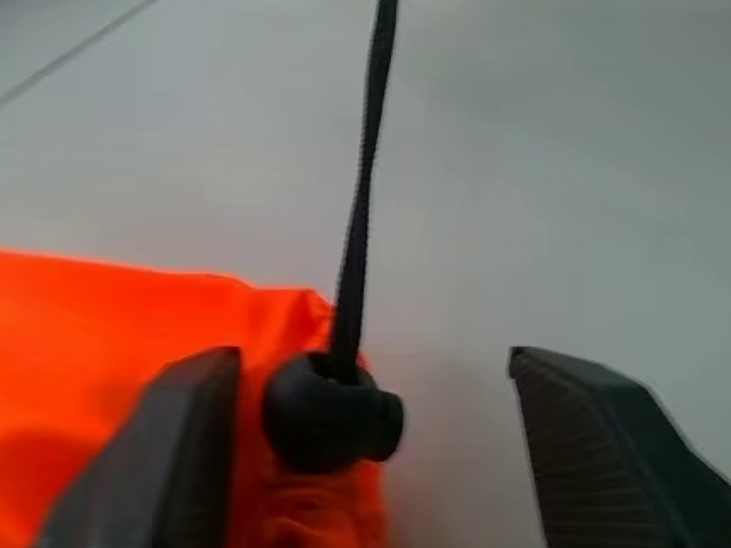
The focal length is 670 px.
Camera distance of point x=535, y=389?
93 mm
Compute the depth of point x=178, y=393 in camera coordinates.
79 mm
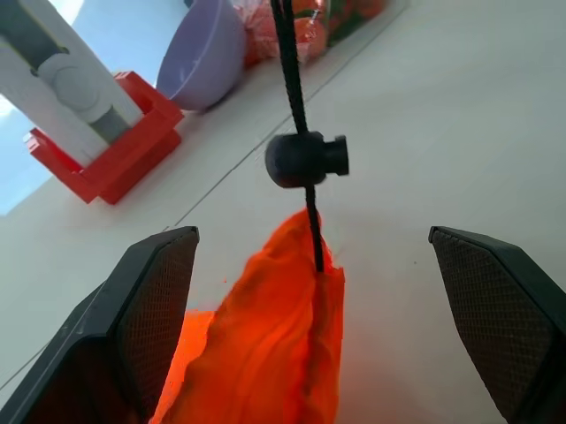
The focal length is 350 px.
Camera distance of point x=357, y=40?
338 mm
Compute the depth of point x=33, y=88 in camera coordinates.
298 mm
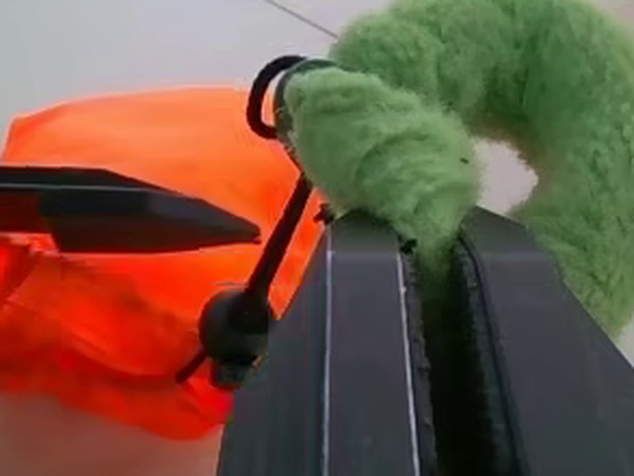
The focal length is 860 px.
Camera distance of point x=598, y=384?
66 mm
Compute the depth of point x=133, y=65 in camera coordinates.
419 mm
